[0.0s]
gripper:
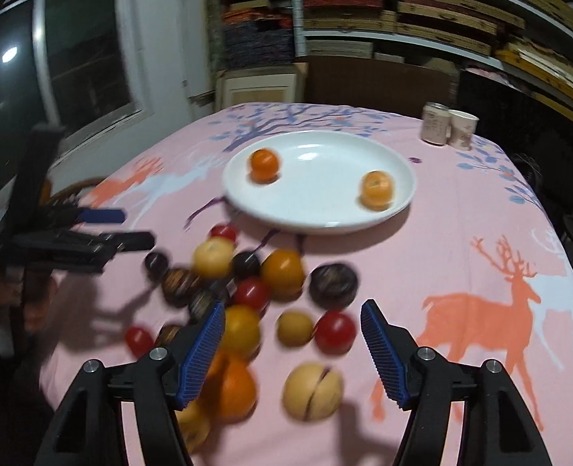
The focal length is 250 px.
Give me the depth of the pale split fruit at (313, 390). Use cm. About 12.7 centimetres.
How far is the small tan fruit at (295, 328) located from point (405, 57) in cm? Estimated: 152.7 centimetres.
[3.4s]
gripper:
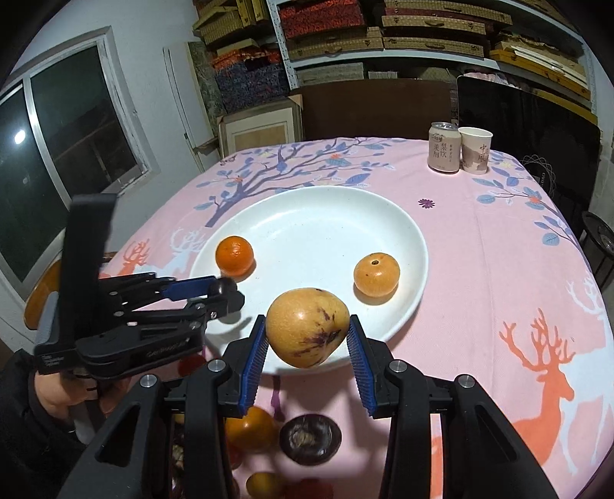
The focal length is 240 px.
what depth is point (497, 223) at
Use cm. Its depth is about 25.2 centimetres.
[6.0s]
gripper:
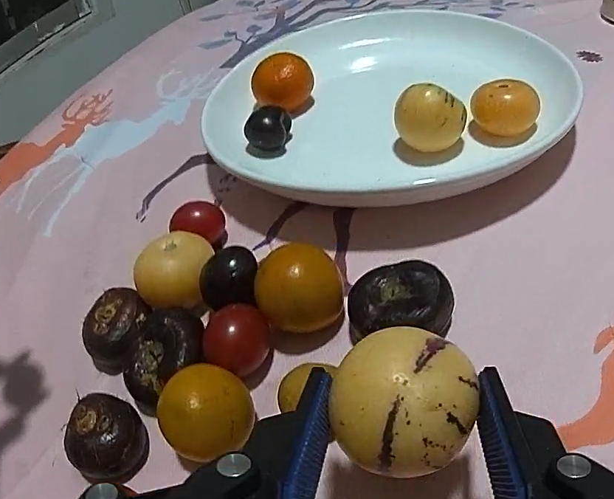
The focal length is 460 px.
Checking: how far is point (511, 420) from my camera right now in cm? It's roughly 8.8 centimetres from the lens.
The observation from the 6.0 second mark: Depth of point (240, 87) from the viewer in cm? Depth: 34.0 centimetres.
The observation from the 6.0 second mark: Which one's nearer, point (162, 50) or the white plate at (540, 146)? Going with the white plate at (540, 146).
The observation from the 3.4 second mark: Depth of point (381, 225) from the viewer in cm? Around 27.3 centimetres.
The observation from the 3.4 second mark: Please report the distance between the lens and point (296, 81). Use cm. Maybe 110.7 centimetres.
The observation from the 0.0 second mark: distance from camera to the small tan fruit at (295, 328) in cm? Approximately 17.1 centimetres.
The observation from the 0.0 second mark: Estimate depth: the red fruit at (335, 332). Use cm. Somewhere near 16.3 centimetres.
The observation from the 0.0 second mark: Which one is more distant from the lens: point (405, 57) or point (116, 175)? Point (405, 57).
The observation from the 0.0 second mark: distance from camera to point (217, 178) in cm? 38.6 centimetres from the camera.
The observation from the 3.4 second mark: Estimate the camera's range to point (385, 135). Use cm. That's 111.7 centimetres.
